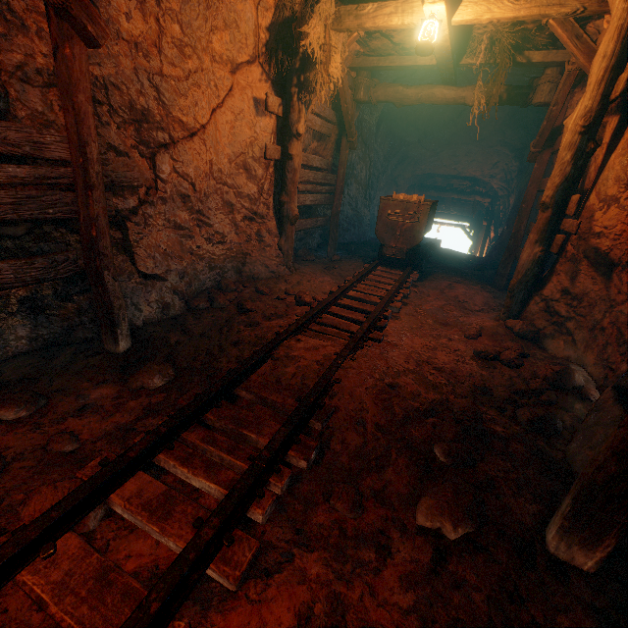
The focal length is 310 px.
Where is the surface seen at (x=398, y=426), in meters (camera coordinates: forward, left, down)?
(2.66, -0.72, 0.95)

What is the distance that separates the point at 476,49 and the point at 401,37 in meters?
1.36

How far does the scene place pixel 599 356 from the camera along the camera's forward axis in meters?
3.51

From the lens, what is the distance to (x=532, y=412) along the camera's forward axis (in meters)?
2.98

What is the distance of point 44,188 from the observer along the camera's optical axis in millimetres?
2895

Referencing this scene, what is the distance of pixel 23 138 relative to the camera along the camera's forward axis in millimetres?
2475

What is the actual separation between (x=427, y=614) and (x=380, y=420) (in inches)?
49.3

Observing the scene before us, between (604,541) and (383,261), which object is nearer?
(604,541)

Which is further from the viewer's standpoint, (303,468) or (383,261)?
(383,261)

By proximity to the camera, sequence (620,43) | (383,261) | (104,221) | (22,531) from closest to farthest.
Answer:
(22,531) < (104,221) < (620,43) < (383,261)

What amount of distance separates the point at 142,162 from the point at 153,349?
2.21 m

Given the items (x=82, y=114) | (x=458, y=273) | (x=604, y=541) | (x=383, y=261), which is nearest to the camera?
(x=604, y=541)

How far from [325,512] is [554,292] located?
4324mm

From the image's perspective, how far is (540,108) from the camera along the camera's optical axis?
9.56 metres

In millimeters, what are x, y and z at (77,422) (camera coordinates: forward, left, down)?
(2516, 1899, 869)

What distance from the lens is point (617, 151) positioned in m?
3.71

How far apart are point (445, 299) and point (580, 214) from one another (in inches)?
97.3

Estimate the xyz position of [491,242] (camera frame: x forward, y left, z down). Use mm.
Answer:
(14844, -8373, -3363)

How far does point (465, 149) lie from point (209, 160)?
1147 centimetres

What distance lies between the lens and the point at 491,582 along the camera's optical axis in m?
1.73

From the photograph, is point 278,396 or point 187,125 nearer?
point 278,396

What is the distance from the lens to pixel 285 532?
184cm

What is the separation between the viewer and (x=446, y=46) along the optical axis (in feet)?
16.3
